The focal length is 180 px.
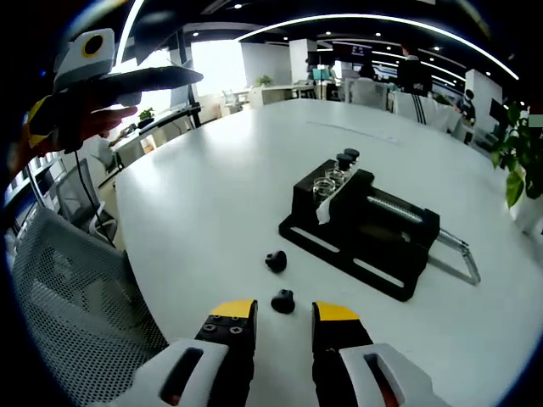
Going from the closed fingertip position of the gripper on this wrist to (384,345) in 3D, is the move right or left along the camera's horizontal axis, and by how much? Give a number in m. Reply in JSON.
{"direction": "right", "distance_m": 0.038}

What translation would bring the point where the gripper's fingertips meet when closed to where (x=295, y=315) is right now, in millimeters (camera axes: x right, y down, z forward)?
(8, 15, -1)

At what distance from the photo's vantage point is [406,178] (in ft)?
0.829

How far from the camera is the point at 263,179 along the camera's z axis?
0.269 m

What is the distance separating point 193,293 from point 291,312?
0.089 m

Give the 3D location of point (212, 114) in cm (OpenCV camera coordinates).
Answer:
(-183.5, -273.5, 405.0)

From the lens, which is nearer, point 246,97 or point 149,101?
point 149,101

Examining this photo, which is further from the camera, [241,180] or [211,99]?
[211,99]

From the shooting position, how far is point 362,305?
0.123 metres

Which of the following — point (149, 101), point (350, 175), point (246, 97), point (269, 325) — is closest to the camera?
point (269, 325)

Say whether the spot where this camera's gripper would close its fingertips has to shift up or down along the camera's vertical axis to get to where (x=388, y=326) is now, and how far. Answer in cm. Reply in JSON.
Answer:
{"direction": "down", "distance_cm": 2.6}

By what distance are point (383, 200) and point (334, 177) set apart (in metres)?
0.055

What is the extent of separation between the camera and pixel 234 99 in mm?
3580

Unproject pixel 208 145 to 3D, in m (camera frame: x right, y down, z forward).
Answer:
(-0.196, -0.192, 0.434)

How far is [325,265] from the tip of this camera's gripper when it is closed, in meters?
0.050

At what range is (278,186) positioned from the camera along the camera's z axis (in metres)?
0.252

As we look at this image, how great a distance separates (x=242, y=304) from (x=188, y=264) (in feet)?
0.324

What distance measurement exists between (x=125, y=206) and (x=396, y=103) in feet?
4.064

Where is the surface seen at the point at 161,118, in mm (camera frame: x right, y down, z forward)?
(-519, -428, 572)

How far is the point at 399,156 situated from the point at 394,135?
0.610ft

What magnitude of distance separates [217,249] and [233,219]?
0.150 feet

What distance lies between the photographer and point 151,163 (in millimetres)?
415

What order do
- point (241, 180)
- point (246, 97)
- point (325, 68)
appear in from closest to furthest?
point (241, 180), point (325, 68), point (246, 97)

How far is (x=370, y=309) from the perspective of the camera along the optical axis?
0.390 ft

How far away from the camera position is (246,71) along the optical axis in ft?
12.330

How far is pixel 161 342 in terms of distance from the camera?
10.5 centimetres

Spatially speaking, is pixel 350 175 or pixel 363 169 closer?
pixel 350 175
